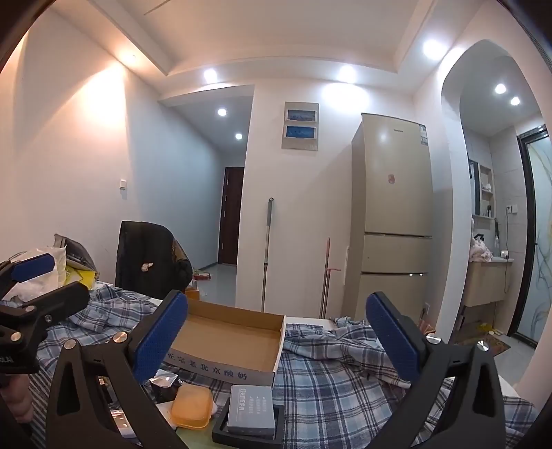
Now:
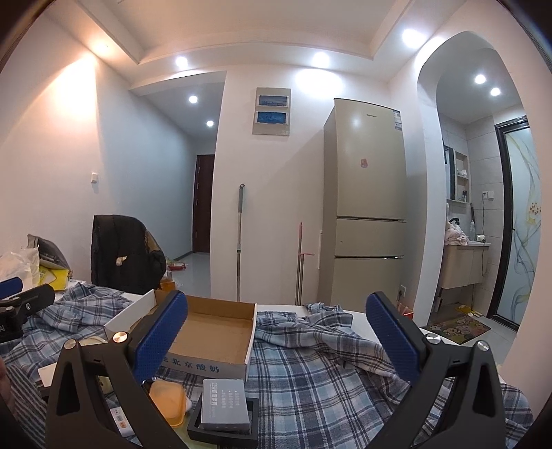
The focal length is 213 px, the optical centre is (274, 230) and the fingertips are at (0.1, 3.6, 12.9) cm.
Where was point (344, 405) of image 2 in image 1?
[366, 415]
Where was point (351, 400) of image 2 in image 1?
[372, 410]
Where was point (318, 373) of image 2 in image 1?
[342, 384]
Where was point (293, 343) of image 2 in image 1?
[320, 355]
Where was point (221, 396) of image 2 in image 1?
[249, 402]
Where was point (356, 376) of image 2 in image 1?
[379, 388]
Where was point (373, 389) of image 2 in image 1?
[394, 401]
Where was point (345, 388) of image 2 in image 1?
[368, 399]
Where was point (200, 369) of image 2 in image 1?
[228, 375]
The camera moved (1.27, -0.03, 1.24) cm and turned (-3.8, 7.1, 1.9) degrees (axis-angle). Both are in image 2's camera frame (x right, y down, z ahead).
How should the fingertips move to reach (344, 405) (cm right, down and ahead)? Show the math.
Match in image 1: (366, 415)
Lens distortion: too large to triangulate
Depth by eye ≈ 18.5 cm
Right of the camera ≈ 8.6 cm
Down from the camera ≈ 21.5 cm
Offset = (right, down, depth) - fingertips = (8.6, 21.5, 18.5) - (0.1, 3.6, 12.9) = (8.5, 17.9, 5.6) cm
Would the fingertips close on that exact spot? no
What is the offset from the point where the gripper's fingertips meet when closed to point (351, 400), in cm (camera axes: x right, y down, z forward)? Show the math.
Match in image 1: (372, 410)
Lens distortion: too large to triangulate
Depth by eye ≈ 19.4 cm
Right of the camera ≈ 9.7 cm
Down from the camera ≈ 21.7 cm
Offset = (right, down, depth) - fingertips = (9.7, 21.7, 19.4) - (0.1, 3.6, 12.9) = (9.6, 18.1, 6.5) cm
Would the fingertips close on that exact spot? no
